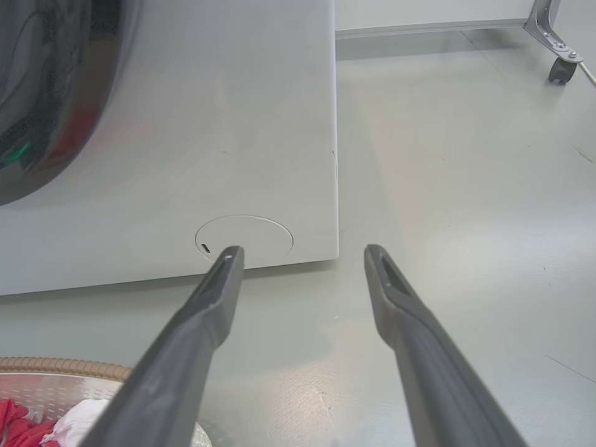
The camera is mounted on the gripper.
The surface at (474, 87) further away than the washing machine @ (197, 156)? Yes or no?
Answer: yes
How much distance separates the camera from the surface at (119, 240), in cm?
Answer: 34.6
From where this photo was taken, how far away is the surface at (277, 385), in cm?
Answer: 34.4
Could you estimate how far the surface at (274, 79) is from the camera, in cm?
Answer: 22.6
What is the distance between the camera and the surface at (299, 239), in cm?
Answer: 36.9
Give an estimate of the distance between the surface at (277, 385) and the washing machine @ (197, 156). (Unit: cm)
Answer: 26.3
